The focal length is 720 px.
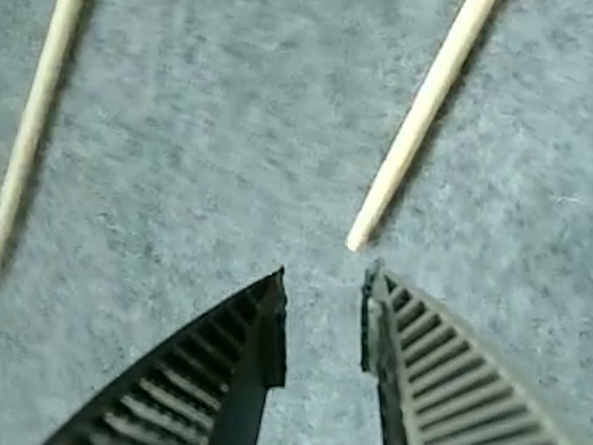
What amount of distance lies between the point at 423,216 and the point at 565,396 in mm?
58

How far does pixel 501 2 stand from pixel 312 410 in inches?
5.20

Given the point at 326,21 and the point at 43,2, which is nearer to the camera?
the point at 326,21

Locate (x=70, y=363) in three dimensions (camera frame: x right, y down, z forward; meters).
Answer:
(-0.080, 0.050, 0.263)

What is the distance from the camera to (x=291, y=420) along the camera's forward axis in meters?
0.229

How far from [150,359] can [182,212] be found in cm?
11.7

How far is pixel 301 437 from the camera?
22.9 cm

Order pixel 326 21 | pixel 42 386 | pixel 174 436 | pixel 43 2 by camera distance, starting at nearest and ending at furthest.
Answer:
pixel 174 436 < pixel 326 21 < pixel 43 2 < pixel 42 386

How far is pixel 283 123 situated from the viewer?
0.635ft

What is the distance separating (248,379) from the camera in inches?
4.46

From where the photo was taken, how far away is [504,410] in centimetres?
9.2

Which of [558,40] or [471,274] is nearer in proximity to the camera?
[558,40]

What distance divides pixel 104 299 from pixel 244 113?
89 mm

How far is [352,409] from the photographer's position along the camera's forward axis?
215 millimetres

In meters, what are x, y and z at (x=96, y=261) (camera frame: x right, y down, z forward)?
(-0.066, 0.013, 0.241)

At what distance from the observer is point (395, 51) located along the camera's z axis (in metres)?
0.174

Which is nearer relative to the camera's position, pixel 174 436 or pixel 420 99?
pixel 174 436

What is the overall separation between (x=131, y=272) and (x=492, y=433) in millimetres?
167

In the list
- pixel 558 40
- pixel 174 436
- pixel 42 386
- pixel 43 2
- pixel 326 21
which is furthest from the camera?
pixel 42 386

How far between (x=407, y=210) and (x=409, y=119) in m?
0.024

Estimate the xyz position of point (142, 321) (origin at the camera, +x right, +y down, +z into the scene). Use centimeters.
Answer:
(-5.1, 3.3, 24.2)

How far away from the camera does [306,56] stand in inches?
7.25

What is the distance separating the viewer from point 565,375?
0.182 meters
